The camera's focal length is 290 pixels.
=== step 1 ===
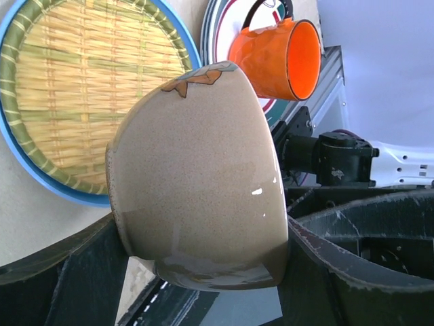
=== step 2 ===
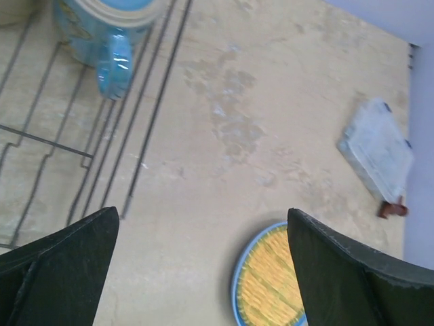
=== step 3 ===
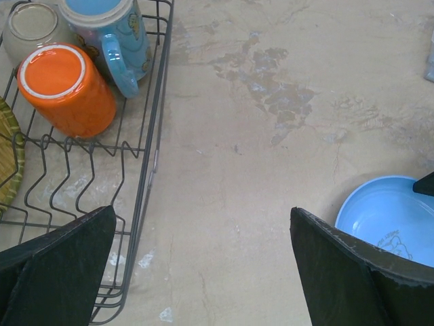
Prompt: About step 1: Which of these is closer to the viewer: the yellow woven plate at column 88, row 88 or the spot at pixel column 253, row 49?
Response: yellow woven plate at column 88, row 88

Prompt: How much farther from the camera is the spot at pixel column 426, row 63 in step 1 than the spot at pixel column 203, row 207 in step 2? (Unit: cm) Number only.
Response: 15.0

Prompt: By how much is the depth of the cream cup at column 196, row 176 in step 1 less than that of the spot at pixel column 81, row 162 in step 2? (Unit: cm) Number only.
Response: 24.1

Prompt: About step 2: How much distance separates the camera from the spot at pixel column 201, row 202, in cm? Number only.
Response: 42.6

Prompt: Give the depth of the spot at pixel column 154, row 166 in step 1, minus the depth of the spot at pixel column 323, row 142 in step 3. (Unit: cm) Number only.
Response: -33.4

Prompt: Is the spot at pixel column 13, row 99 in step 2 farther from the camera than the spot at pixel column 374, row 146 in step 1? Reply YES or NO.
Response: NO

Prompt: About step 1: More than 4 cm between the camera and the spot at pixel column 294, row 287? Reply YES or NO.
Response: YES

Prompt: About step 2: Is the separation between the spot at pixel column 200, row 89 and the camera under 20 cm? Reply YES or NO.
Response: NO

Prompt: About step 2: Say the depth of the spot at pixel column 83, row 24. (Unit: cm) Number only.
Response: 23.0

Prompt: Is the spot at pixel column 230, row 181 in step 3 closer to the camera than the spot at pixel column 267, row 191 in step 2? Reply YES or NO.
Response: YES

